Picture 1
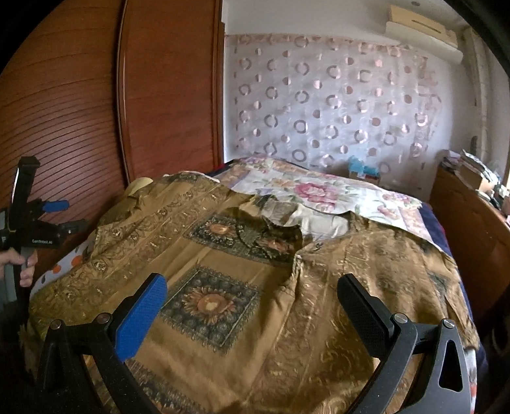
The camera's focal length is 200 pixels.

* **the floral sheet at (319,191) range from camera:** 117.7 centimeters
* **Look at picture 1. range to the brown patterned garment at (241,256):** 31.1 centimeters
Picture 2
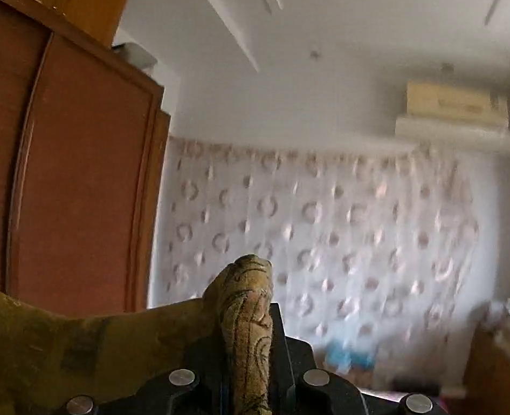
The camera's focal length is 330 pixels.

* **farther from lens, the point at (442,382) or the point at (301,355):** The point at (442,382)
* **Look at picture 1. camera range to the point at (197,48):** 91.4 centimeters
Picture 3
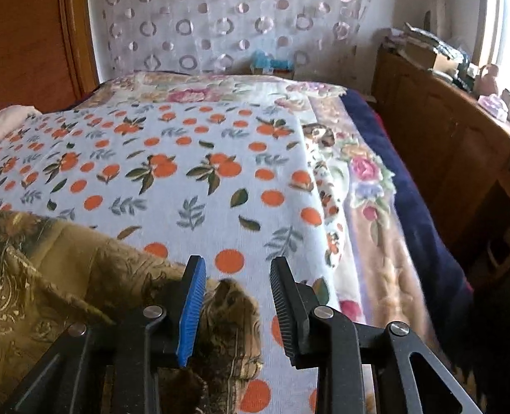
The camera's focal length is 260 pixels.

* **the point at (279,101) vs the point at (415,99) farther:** The point at (415,99)
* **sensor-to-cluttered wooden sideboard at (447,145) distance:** 104.3 centimeters
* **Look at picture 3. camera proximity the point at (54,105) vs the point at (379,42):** The point at (54,105)
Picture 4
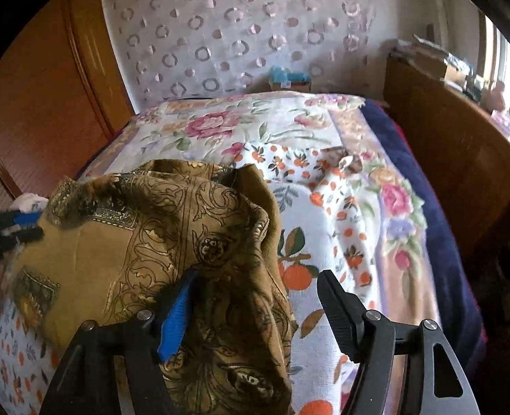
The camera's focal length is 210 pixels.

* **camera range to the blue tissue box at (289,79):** 162.4 centimeters
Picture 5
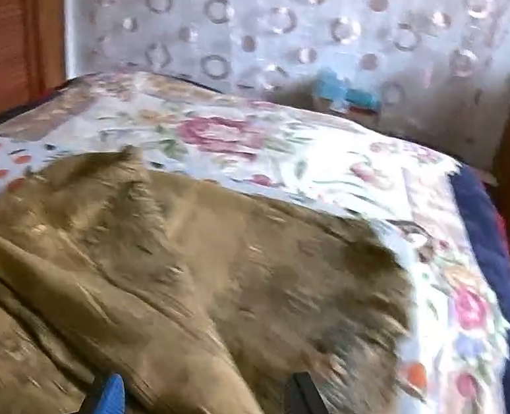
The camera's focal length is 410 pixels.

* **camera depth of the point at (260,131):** 136.3 centimeters
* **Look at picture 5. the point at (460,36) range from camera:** 171.9 centimeters
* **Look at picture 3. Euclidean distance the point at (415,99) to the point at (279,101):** 90.8 centimeters
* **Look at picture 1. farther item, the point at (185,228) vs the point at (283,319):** The point at (185,228)
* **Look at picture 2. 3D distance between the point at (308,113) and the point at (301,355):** 237.1 centimeters
